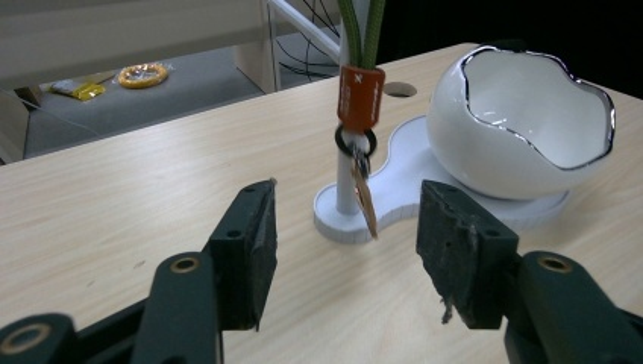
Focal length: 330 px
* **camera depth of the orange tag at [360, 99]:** 18.2 centimetres
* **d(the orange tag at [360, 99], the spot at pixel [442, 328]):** 15.3 centimetres
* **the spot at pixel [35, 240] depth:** 26.1 centimetres
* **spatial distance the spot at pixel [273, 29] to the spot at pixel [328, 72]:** 47.1 centimetres
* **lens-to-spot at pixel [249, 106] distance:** 42.7 centimetres
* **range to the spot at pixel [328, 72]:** 186.1 centimetres
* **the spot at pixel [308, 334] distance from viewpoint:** 20.7 centimetres
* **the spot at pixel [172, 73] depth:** 195.1 centimetres
